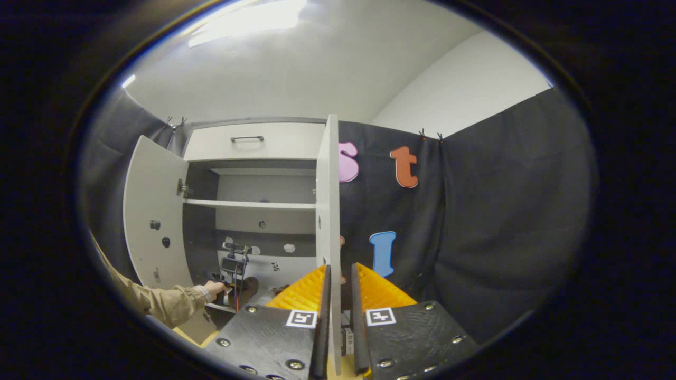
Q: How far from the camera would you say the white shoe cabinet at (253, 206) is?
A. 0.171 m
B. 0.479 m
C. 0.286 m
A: B. 0.479 m
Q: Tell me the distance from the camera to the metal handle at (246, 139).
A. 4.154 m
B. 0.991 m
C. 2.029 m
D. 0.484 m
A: D. 0.484 m
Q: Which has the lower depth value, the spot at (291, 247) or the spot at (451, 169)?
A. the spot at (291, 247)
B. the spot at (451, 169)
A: A. the spot at (291, 247)
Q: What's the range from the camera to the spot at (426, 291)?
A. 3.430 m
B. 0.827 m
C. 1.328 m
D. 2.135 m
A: B. 0.827 m
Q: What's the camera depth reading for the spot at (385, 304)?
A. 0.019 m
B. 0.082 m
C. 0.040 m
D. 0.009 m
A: B. 0.082 m
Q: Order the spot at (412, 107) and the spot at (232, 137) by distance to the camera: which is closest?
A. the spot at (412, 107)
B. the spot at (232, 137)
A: B. the spot at (232, 137)
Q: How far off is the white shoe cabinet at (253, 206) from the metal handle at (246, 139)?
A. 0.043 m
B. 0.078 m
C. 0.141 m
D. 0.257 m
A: D. 0.257 m
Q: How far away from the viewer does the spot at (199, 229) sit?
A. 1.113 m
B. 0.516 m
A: B. 0.516 m
